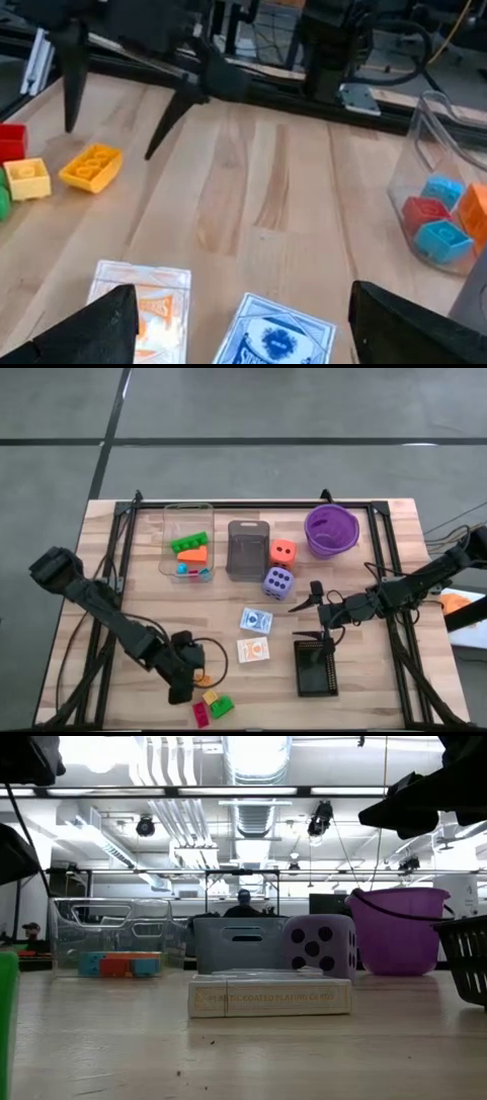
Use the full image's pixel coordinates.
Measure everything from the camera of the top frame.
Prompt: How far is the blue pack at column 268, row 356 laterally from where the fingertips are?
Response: Right by 0.023m.

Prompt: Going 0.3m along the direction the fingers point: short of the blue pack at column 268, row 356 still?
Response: No.

